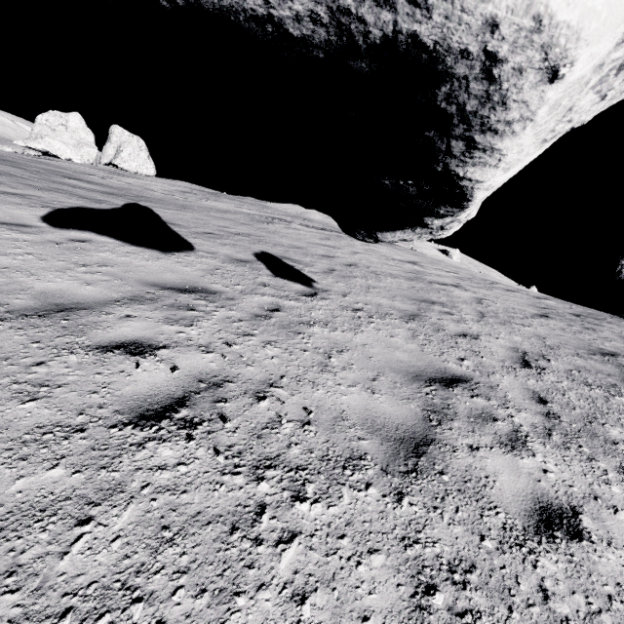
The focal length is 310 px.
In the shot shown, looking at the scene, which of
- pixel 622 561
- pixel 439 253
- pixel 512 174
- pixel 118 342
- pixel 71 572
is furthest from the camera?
pixel 439 253

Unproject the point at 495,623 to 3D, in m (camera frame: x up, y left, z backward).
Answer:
(-1.72, -1.02, -1.72)

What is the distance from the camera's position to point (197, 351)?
11.5 feet

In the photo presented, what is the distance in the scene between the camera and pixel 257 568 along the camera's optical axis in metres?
1.70

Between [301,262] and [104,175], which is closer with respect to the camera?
[301,262]

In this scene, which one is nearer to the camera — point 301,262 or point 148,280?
point 148,280

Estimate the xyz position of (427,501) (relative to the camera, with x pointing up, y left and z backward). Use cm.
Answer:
(-144, -87, -236)

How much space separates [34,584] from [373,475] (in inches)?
80.6

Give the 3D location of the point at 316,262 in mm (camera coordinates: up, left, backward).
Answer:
(1487, -132, -9422)

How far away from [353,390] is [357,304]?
320 centimetres

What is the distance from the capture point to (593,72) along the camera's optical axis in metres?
0.61

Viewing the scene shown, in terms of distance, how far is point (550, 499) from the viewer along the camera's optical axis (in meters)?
2.68

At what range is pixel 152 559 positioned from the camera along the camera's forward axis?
1.63 m

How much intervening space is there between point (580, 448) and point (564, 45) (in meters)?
4.43

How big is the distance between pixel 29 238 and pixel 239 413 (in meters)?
5.54

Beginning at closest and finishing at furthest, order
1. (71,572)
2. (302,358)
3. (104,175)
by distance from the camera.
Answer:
(71,572), (302,358), (104,175)

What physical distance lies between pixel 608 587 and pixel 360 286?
6472mm

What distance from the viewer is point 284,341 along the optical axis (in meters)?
4.21

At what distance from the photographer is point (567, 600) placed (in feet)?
6.34

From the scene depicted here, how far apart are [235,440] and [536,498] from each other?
8.48 feet

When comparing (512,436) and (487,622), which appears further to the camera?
(512,436)

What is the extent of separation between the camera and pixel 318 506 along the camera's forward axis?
2115mm

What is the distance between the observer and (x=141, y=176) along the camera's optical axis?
36375 mm
